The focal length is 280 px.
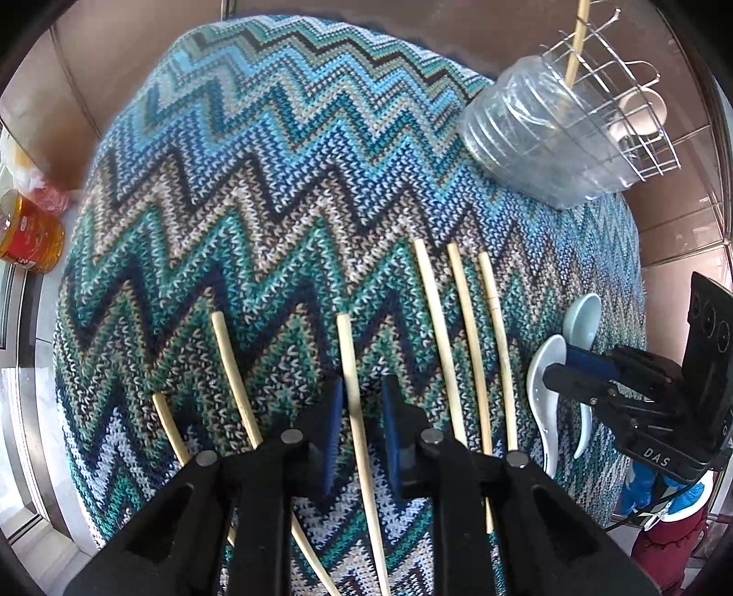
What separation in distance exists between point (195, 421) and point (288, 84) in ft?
0.631

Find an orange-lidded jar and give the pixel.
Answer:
(27,233)

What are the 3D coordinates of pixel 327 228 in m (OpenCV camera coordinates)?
(-0.016, -0.038, 0.127)

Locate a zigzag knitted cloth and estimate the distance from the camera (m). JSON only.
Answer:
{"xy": [274, 192], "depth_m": 0.121}

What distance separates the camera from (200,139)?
0.110 metres

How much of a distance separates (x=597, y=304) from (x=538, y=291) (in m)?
0.059

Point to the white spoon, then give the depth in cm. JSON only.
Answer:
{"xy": [538, 385], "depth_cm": 14.3}

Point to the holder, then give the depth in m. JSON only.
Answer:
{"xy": [549, 138], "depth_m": 0.114}

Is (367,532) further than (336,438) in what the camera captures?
Yes

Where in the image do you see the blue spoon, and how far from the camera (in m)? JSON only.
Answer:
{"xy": [584, 316], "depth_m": 0.161}

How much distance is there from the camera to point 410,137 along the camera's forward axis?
0.494 feet

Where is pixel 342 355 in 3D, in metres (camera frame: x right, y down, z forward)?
(-0.009, 0.020, 0.122)

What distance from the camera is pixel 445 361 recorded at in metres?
0.135

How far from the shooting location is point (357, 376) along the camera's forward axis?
0.406 ft

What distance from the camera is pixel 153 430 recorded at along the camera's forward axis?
91 millimetres

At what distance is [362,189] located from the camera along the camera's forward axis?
135 millimetres

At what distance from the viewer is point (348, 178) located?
134 mm

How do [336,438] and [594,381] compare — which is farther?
[594,381]

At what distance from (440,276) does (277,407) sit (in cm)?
10.3

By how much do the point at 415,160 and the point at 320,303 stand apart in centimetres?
10.3

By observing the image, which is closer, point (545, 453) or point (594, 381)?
point (594, 381)

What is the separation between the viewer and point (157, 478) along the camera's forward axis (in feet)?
0.286
